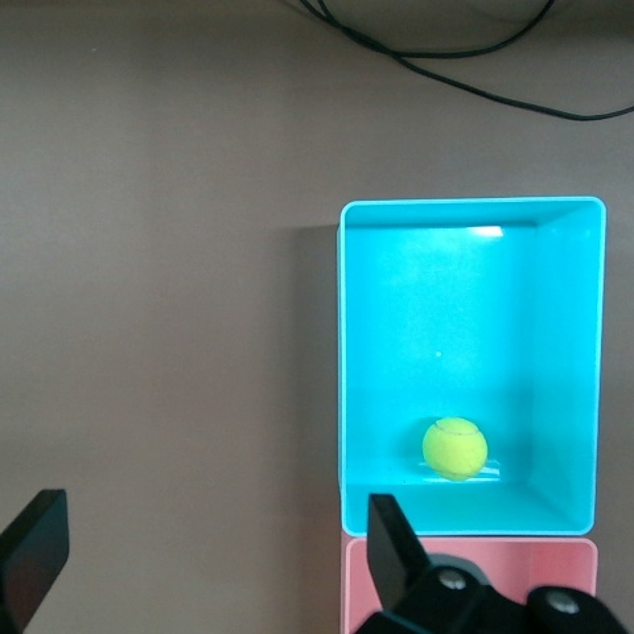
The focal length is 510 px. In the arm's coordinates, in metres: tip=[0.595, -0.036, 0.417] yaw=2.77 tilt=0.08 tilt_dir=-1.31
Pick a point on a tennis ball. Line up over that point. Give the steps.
Tennis ball: pixel (453, 443)
Going straight down, the gripper lands at: (259, 352)
Gap right in the picture ≈ 0.202 m
Gap up in the picture ≈ -0.091 m
Picture right, in the arm's axes = (cos(yaw), sin(yaw)) = (cos(2.77), sin(2.77)) = (-0.932, 0.363)
Picture up, in the arm's axes = (-sin(yaw), cos(yaw)) = (-0.363, -0.932)
Move = gap right × picture right + gap up × picture up = 0.202 × (-0.932, 0.363) + (-0.091) × (-0.363, -0.932) = (-0.155, 0.158) m
New position = tip + move = (0.595, -0.036) + (-0.155, 0.158) = (0.440, 0.122) m
Length of the move = √((-0.155)² + 0.158²) = 0.221 m
Lined up before moving (within 0.02 m)? 0.221 ≥ 0.02, so no
